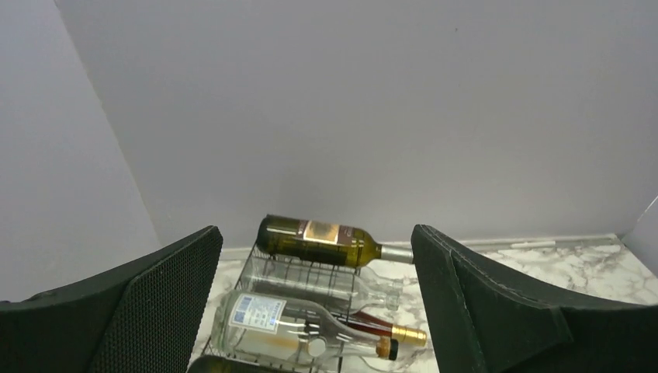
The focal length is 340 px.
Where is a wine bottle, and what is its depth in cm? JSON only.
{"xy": [332, 244], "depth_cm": 58.8}
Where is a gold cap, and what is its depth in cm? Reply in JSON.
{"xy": [410, 336], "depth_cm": 59.4}
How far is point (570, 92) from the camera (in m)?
0.61
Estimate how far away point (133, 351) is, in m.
0.08
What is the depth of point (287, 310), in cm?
46.3
